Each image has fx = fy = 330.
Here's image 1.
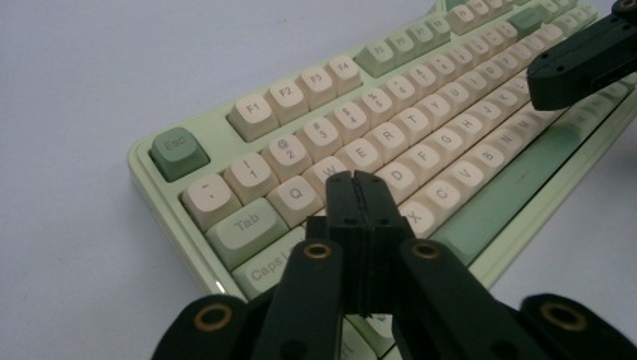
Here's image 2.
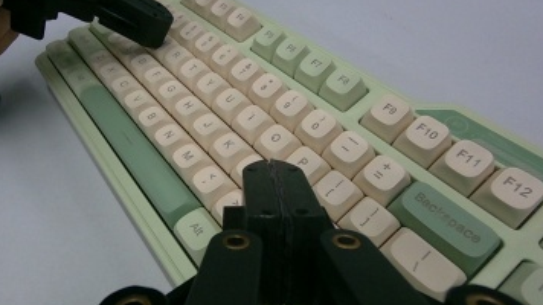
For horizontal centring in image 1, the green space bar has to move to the left.
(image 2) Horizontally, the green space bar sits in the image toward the left.
